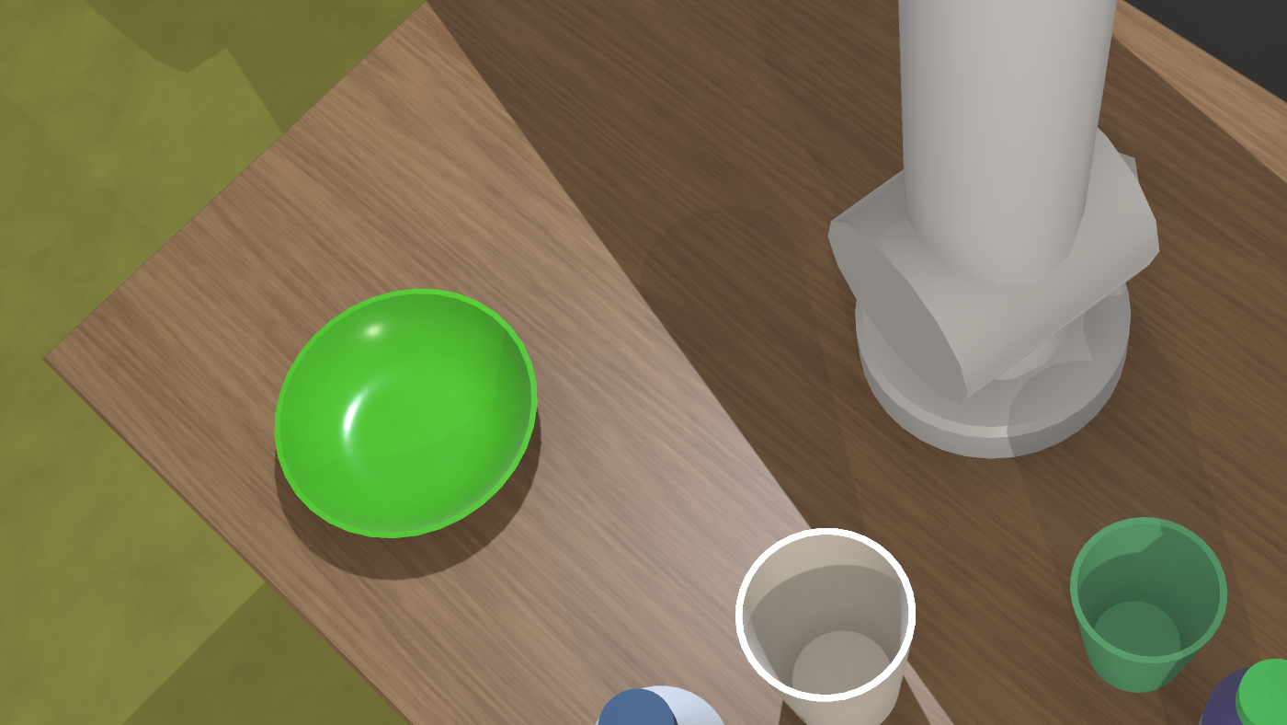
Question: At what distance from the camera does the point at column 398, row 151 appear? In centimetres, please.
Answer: ~109.7 cm

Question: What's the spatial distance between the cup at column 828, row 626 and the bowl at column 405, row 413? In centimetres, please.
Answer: ~25.4 cm

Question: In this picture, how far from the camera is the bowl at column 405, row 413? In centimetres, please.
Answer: ~102.2 cm

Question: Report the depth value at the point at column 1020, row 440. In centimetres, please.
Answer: ~93.9 cm

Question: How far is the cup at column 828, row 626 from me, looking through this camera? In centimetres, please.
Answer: ~92.9 cm

